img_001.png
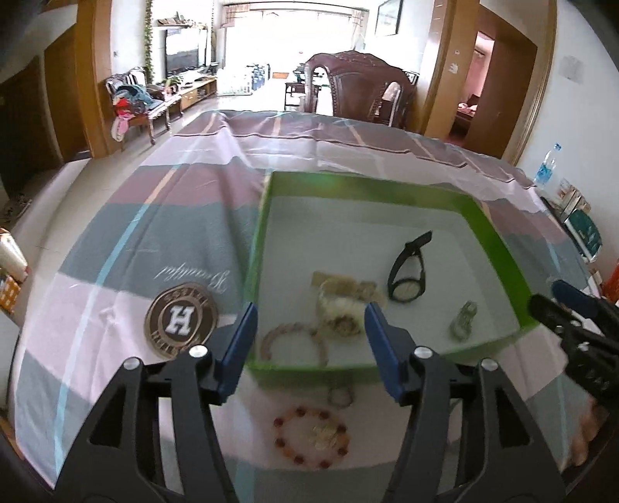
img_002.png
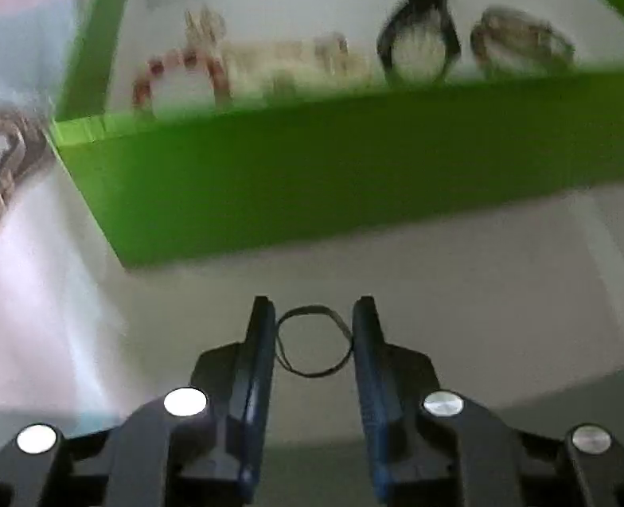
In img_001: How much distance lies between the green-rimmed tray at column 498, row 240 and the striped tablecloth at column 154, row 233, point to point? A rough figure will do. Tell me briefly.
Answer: Around 44cm.
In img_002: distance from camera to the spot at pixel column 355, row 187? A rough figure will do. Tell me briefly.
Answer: Maybe 17cm.
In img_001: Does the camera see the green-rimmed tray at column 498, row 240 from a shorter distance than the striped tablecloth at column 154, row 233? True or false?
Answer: True
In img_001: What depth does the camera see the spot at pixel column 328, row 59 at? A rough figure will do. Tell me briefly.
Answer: About 75cm from the camera.
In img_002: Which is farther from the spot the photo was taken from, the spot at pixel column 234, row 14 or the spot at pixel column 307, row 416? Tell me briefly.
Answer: The spot at pixel column 234, row 14 is farther.
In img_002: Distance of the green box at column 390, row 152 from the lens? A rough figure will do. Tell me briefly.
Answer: Roughly 15cm from the viewpoint.
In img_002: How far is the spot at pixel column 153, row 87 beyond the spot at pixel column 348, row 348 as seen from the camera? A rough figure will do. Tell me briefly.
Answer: By about 7cm.
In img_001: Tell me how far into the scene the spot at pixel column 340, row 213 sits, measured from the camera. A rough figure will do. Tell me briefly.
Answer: The camera is 30cm from the spot at pixel column 340, row 213.
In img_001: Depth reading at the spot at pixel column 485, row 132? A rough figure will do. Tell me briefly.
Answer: It's roughly 228cm from the lens.
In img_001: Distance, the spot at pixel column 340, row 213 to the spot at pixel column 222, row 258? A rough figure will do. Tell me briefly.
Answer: Roughly 16cm in a straight line.
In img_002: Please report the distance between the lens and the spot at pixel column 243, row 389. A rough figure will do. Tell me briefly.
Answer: Close to 9cm.
